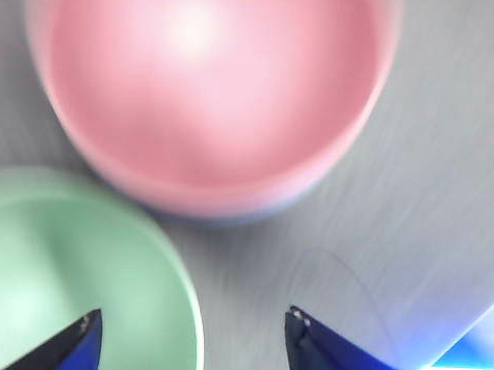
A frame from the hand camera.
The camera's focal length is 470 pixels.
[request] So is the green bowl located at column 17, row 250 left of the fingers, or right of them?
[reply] It's left for the green bowl located at column 17, row 250.
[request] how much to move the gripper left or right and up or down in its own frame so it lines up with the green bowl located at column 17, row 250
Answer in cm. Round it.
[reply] Move 10 cm left and 3 cm down.
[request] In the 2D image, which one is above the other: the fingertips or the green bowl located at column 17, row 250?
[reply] In the 2D image, the green bowl located at column 17, row 250 is above the fingertips.
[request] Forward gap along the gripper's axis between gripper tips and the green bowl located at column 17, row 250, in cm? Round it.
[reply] Estimated 12 cm.
